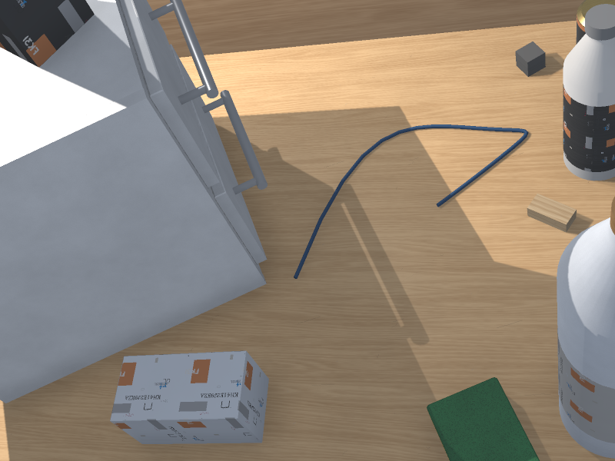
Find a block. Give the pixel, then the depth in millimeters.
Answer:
(551, 212), 771 millimeters

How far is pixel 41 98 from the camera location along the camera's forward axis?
62.9 centimetres

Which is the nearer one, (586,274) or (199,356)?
(586,274)

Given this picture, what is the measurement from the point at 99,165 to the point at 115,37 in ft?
0.362

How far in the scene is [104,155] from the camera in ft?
2.046

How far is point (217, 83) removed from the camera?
102.6 centimetres

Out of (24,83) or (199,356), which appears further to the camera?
(199,356)

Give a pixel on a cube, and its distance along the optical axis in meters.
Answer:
(530, 58), 0.873 meters

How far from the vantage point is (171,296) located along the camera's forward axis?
796 mm

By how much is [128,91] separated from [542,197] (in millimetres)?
423

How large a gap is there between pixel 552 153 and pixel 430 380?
11.18 inches

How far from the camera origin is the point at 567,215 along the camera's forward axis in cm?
76.4

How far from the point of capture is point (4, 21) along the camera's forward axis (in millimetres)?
611

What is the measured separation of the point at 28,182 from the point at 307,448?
1.130ft

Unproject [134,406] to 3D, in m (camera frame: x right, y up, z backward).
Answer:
(-0.159, -0.162, -0.715)

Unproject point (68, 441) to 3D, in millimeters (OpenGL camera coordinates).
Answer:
(-246, -216, -795)

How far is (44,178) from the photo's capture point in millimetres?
621

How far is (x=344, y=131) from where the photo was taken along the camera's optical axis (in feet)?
3.022

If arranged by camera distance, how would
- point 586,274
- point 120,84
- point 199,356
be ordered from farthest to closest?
point 199,356 → point 120,84 → point 586,274
